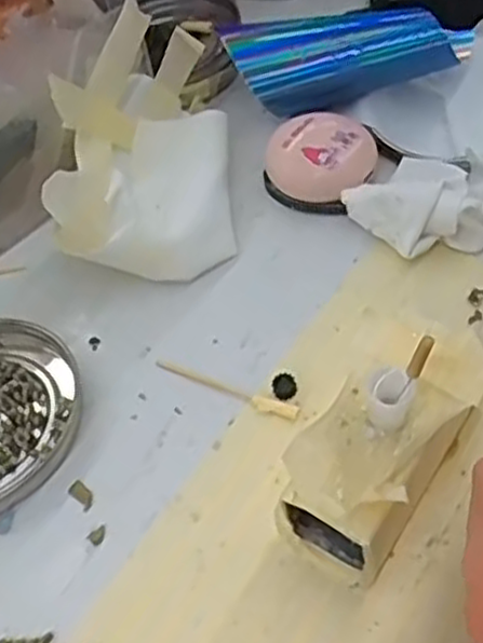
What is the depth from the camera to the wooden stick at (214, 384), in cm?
28.6
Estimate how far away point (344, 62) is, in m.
0.34
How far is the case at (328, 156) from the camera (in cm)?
34.8
